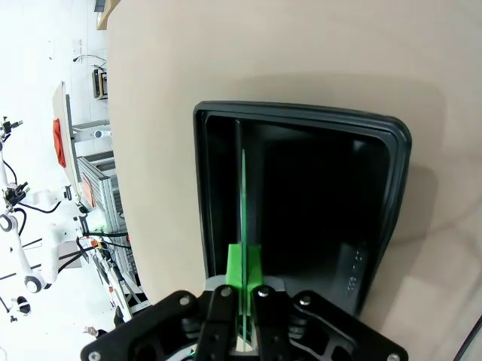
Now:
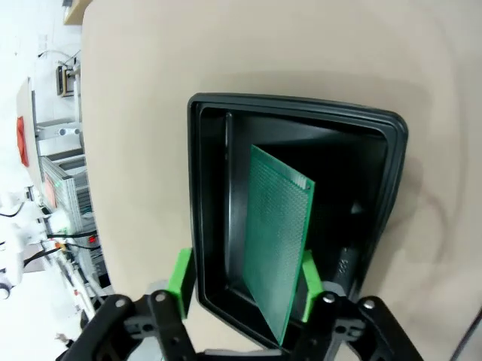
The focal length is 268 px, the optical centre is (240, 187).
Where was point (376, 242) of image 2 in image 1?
[377, 265]
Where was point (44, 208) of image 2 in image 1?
[81, 207]
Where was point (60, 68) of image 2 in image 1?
[96, 71]
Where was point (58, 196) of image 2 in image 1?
[95, 196]
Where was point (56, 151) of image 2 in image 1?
[94, 152]
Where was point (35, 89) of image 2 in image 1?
[70, 93]
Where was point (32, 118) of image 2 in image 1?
[67, 121]
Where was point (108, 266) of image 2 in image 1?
[137, 267]
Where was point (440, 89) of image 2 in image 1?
[455, 88]
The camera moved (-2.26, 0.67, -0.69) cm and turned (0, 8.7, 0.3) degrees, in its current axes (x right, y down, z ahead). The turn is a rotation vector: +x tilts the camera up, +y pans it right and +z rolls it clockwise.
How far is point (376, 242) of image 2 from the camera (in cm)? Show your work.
Same point in image 1: (377, 265)
Lens distortion: too large to triangulate
Depth by eye ≈ 11.7 cm
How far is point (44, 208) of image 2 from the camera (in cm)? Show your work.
Same point in image 1: (81, 207)
Lens distortion: too large to triangulate
Depth by eye ≈ 175.0 cm
